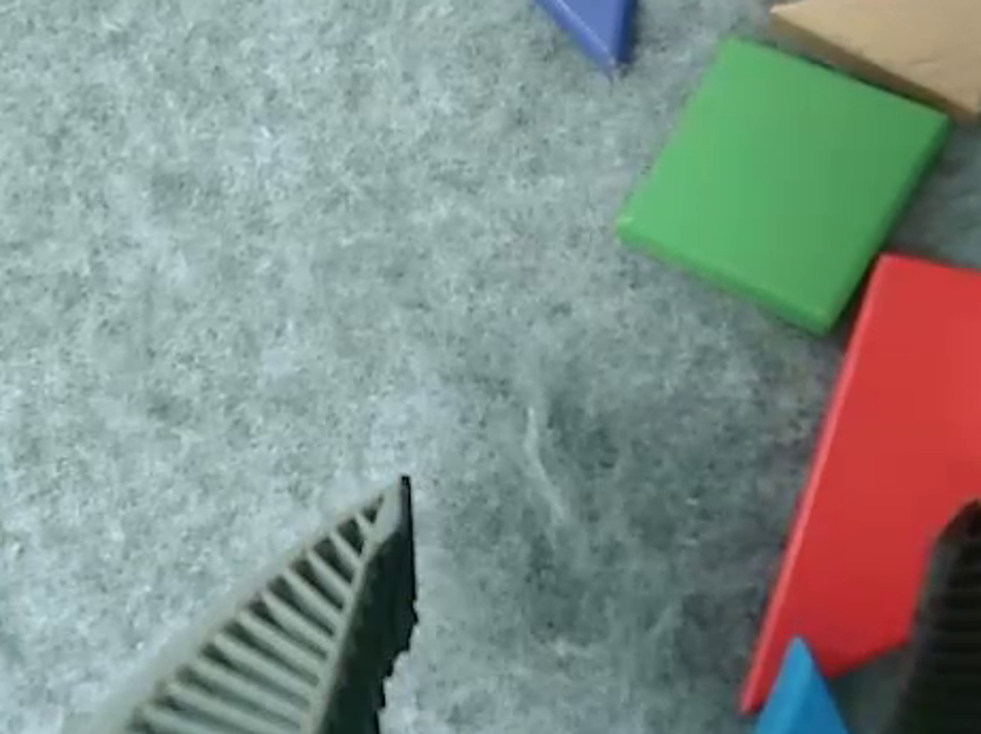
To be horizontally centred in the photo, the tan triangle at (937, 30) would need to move left.
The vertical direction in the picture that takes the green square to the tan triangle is up.
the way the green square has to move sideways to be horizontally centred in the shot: left.
